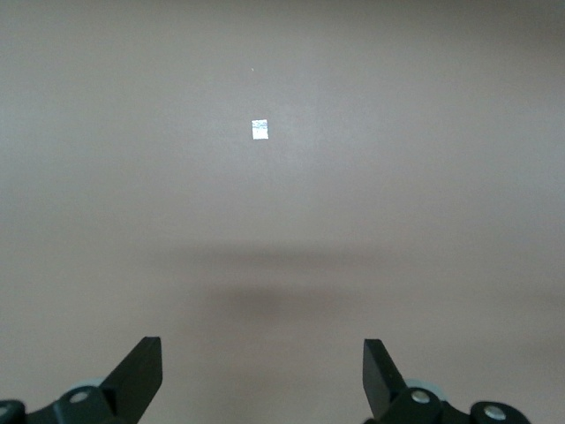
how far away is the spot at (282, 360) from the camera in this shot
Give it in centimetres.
It's roughly 58.6 centimetres from the lens.
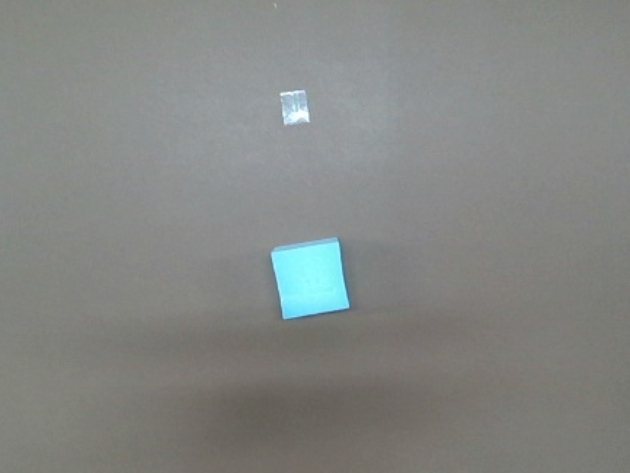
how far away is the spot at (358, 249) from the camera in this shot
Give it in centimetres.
It's roughly 54.8 centimetres from the lens.
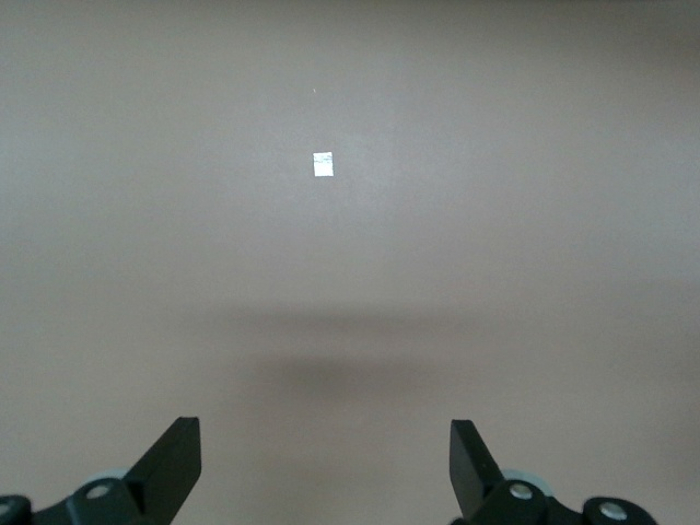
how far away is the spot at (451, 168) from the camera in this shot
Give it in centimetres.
It's roughly 54.5 centimetres from the lens.
